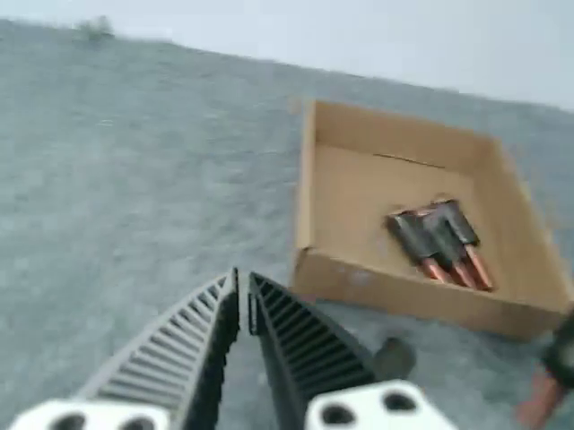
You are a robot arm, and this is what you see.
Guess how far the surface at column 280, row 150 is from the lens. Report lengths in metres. 0.310 m
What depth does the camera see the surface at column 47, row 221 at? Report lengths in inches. 9.1 in
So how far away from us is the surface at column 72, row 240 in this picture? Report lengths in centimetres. 22.6 cm
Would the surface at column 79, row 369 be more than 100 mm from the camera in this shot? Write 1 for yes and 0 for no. 1
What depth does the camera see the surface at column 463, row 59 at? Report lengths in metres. 0.411 m
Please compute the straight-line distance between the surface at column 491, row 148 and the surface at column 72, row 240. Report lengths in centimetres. 29.1 cm
